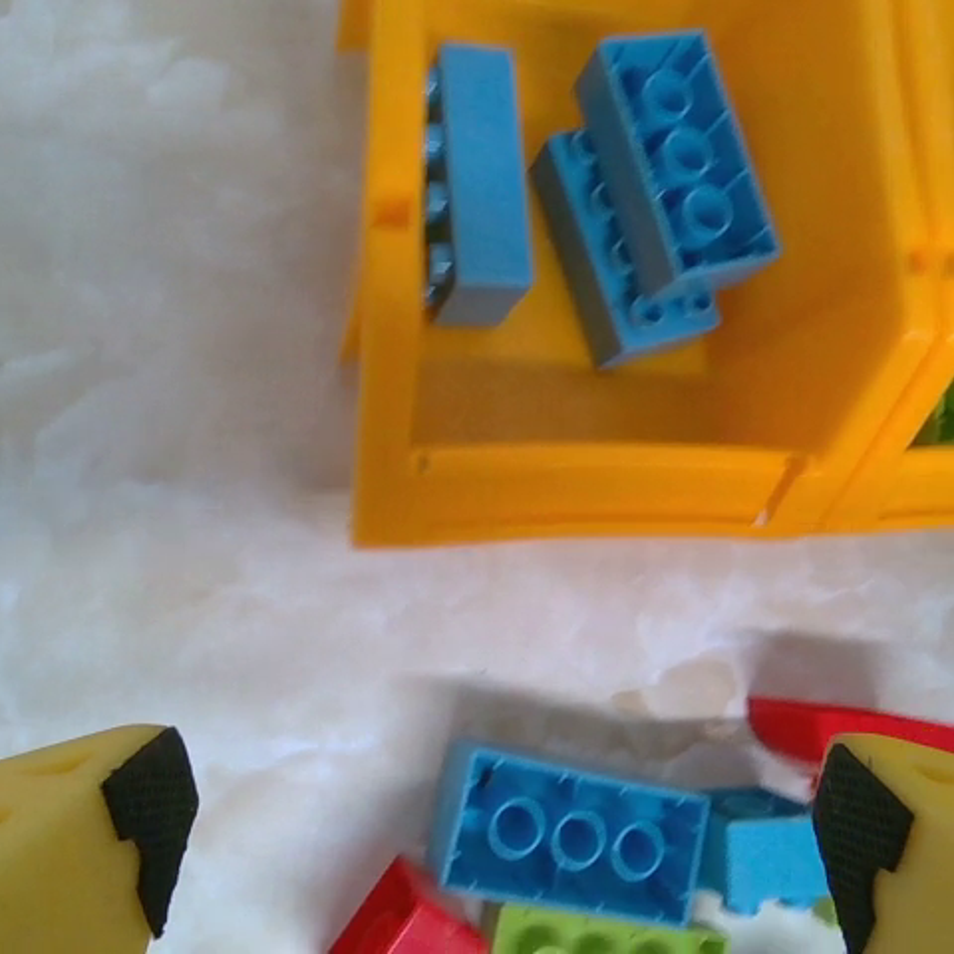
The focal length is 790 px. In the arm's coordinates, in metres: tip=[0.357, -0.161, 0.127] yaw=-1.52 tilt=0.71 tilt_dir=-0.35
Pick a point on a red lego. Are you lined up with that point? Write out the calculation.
Red lego: at (400, 919)
Where the gripper would land if lowered straight down: (359, 695)
Gap right in the image ≈ 0.007 m
Gap up in the image ≈ -0.045 m
Image right, in the arm's axes = (cos(yaw), sin(yaw)) = (cos(-1.52), sin(-1.52)) = (0.051, -0.999)
Image up, in the arm's axes = (-sin(yaw), cos(yaw)) = (0.999, 0.051)
Move = gap right * image right + gap up * image up = 0.007 * (0.051, -0.999) + (-0.045) * (0.999, 0.051) = (-0.045, -0.009) m
Goal = tip + move = (0.357, -0.161) + (-0.045, -0.009) = (0.312, -0.170) m
Length of the move = sqrt((-0.045)^2 + (-0.009)^2) = 0.046 m
Lined up (within 0.02 m)? 0.046 >= 0.02, so no
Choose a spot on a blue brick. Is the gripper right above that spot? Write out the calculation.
Blue brick: at (533, 829)
Where the gripper would land if lowered straight down: (359, 695)
Gap right in the image ≈ 0.039 m
Gap up in the image ≈ -0.030 m
Image right, in the arm's axes = (cos(yaw), sin(yaw)) = (cos(-1.52), sin(-1.52)) = (0.051, -0.999)
Image up, in the arm's axes = (-sin(yaw), cos(yaw)) = (0.999, 0.051)
Move = gap right * image right + gap up * image up = 0.039 * (0.051, -0.999) + (-0.030) * (0.999, 0.051) = (-0.028, -0.040) m
Goal = tip + move = (0.357, -0.161) + (-0.028, -0.040) = (0.329, -0.201) m
Length of the move = sqrt((-0.028)^2 + (-0.040)^2) = 0.049 m
Lined up (within 0.02 m)? 0.049 >= 0.02, so no
